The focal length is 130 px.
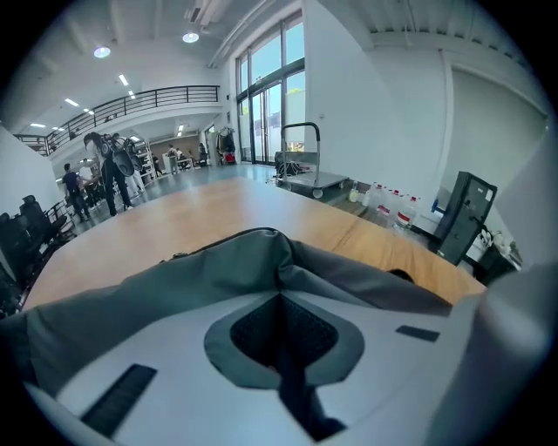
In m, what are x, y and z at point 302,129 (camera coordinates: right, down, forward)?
(0.610, -2.286, 2.702)

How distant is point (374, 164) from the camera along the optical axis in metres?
1.72

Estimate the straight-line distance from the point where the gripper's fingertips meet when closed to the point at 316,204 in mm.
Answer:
264

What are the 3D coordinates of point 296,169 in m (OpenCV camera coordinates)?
(0.356, -1.065, 2.394)

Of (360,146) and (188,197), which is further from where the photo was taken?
(360,146)

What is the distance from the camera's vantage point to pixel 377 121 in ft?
4.50

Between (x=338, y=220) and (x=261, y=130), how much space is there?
4.59 metres

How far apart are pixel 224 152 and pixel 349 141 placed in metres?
4.51

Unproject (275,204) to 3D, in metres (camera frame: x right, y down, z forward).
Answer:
(-0.004, -0.054, 0.343)

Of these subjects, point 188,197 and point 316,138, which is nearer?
point 188,197

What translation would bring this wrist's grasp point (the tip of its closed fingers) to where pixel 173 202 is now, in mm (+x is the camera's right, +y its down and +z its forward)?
(-381, -134, 289)

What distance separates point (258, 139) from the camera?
397.9 centimetres

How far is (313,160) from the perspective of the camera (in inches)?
55.55

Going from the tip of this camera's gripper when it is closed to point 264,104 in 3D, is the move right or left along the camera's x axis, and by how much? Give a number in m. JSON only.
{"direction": "left", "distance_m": 0.397}

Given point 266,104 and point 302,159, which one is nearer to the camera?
point 302,159

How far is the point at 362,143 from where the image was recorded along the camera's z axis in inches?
67.35

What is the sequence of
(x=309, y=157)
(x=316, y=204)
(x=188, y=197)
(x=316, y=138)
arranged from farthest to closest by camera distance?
(x=316, y=138) > (x=309, y=157) > (x=188, y=197) > (x=316, y=204)

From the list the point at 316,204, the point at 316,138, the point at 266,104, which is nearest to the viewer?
the point at 316,204

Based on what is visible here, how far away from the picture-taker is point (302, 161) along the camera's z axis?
1.51 meters

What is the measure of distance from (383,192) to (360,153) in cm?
76.6

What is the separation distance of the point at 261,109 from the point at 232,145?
6.054ft

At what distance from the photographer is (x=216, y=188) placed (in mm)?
492

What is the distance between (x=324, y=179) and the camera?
1.87m

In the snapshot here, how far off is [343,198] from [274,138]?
9.482 feet

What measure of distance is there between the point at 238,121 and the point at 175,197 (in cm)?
556.8

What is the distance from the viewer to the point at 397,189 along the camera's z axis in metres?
1.59
